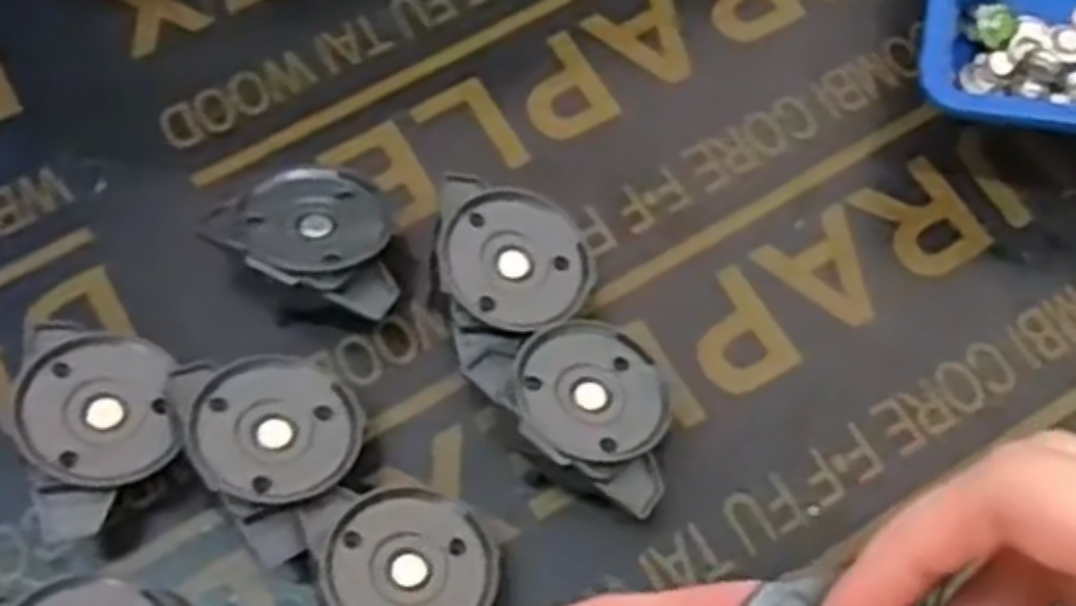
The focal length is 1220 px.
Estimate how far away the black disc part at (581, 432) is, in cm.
32.7
